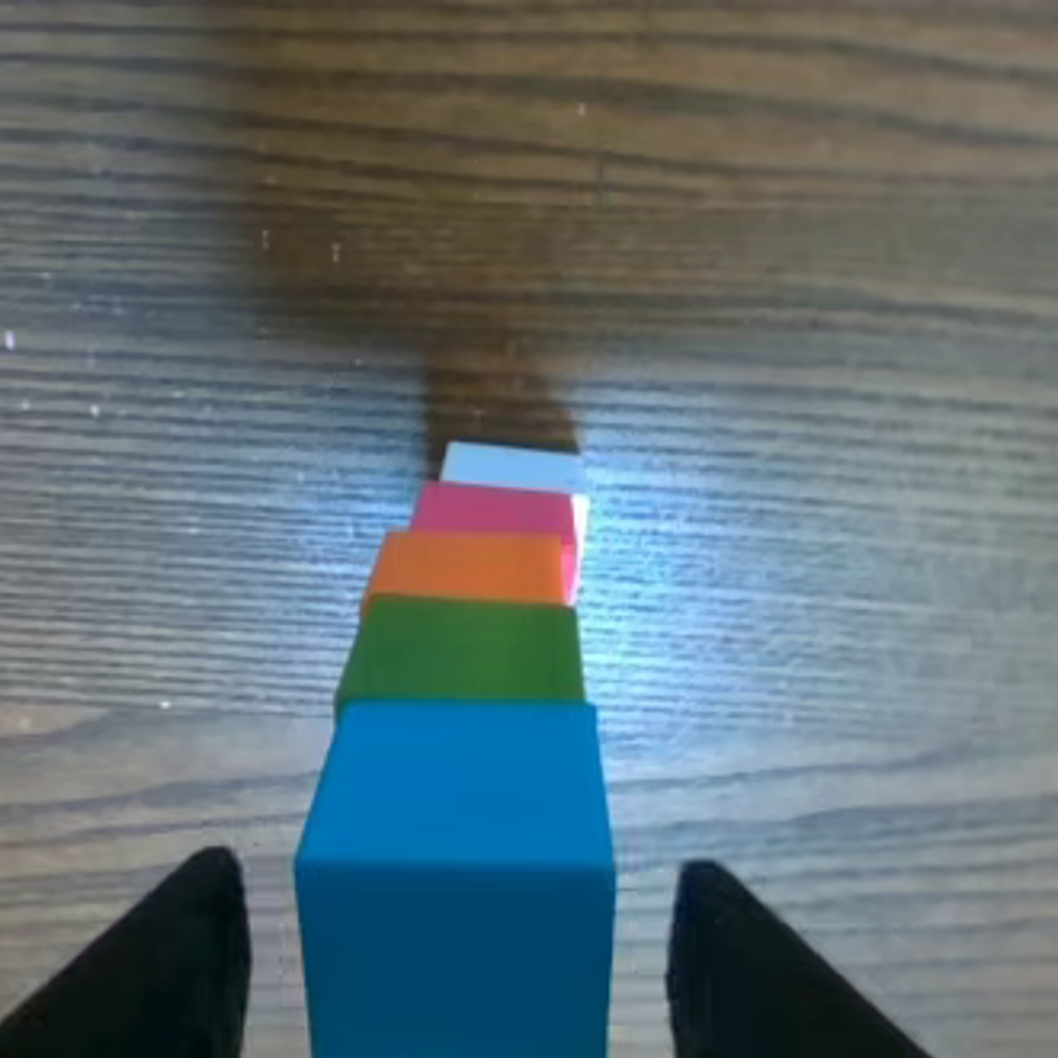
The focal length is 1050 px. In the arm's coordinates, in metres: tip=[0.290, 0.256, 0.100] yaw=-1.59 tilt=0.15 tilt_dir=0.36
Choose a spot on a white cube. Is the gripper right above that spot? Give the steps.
White cube: pixel (511, 472)
Going straight down, the gripper lands at: (457, 910)
Gap right in the picture ≈ 0.003 m
Gap up in the picture ≈ 0.016 m
Picture right, in the arm's axes = (cos(yaw), sin(yaw)) = (cos(-1.59), sin(-1.59)) = (-0.019, -1.000)
Picture up, in the arm's axes = (-sin(yaw), cos(yaw)) = (1.000, -0.019)
Move = gap right × picture right + gap up × picture up = 0.003 × (-0.019, -1.000) + 0.016 × (1.000, -0.019) = (0.016, -0.003) m
Target = tip + move = (0.290, 0.256) + (0.016, -0.003) = (0.306, 0.253) m
Length of the move = √(0.016² + (-0.003)²) = 0.016 m
Lined up (within 0.02 m)? 0.016 < 0.02, so yes
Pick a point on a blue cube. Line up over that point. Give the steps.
Blue cube: pixel (460, 931)
Going straight down, the gripper lands at: (457, 910)
Gap right in the picture ≈ 0.001 m
Gap up in the picture ≈ 0.007 m
Picture right, in the arm's axes = (cos(yaw), sin(yaw)) = (cos(-1.59), sin(-1.59)) = (-0.019, -1.000)
Picture up, in the arm's axes = (-sin(yaw), cos(yaw)) = (1.000, -0.019)
Move = gap right × picture right + gap up × picture up = 0.001 × (-0.019, -1.000) + 0.007 × (1.000, -0.019) = (0.007, -0.001) m
Target = tip + move = (0.290, 0.256) + (0.007, -0.001) = (0.297, 0.255) m
Length of the move = √(0.007² + (-0.001)²) = 0.007 m
Already lined up (within 0.02 m)? 0.007 < 0.02, so yes
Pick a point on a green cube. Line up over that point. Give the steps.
Green cube: pixel (460, 655)
Going straight down, the gripper lands at: (457, 910)
Gap right in the picture ≈ -0.001 m
Gap up in the picture ≈ 0.016 m
Picture right, in the arm's axes = (cos(yaw), sin(yaw)) = (cos(-1.59), sin(-1.59)) = (-0.019, -1.000)
Picture up, in the arm's axes = (-sin(yaw), cos(yaw)) = (1.000, -0.019)
Move = gap right × picture right + gap up × picture up = -0.001 × (-0.019, -1.000) + 0.016 × (1.000, -0.019) = (0.016, 0.001) m
Target = tip + move = (0.290, 0.256) + (0.016, 0.001) = (0.306, 0.257) m
Length of the move = √(0.016² + 0.001²) = 0.016 m
Already lined up (within 0.02 m)? 0.016 < 0.02, so yes
